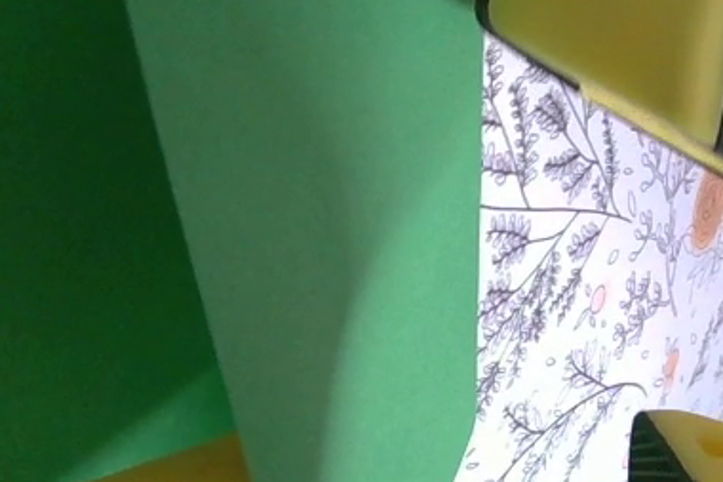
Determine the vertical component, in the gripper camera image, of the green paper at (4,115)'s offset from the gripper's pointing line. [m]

up: 0.043 m

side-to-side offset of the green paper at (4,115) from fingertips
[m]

left: 0.052 m

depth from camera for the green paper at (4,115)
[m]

about 0.078 m

